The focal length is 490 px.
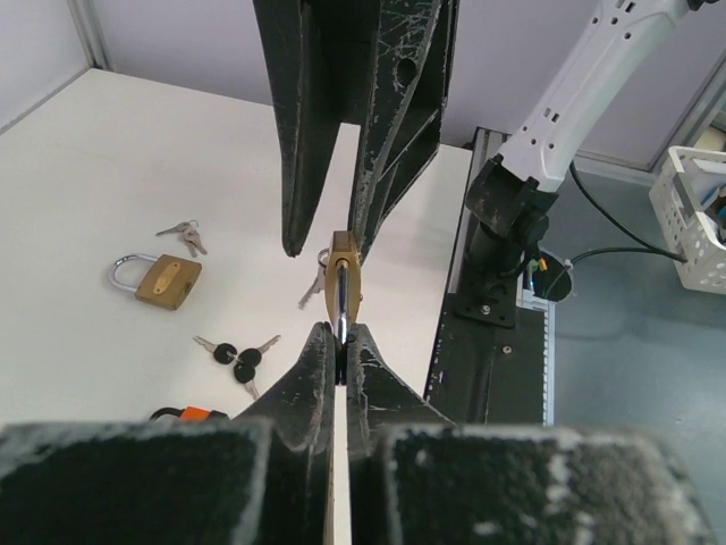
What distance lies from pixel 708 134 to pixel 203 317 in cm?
82.6

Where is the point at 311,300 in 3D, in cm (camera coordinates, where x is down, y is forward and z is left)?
(3.3, 57.4, 6.1)

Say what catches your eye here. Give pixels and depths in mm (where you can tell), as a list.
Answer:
- orange-and-black padlock (187, 414)
- white table (1, 204): 631 mm
- small brass padlock (343, 270): 170 mm

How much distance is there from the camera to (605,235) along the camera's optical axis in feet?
2.261

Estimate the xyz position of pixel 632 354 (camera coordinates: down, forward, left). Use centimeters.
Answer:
(9.4, 55.9, -30.5)

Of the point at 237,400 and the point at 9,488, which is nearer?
the point at 9,488

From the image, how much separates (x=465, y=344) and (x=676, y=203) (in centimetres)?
37.0

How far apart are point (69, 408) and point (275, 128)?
51.4 cm

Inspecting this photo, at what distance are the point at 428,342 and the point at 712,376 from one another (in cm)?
31.9

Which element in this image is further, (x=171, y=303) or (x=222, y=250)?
(x=222, y=250)

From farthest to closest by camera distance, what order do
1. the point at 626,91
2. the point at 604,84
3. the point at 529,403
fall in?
the point at 626,91 → the point at 529,403 → the point at 604,84

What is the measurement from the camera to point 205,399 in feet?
1.580

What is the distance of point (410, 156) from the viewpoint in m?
0.225

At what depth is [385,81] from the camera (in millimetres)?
175

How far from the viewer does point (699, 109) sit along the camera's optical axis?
0.708 meters

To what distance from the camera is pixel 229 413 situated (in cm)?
47.3

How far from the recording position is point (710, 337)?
58.6 centimetres

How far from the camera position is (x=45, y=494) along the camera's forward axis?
31 millimetres
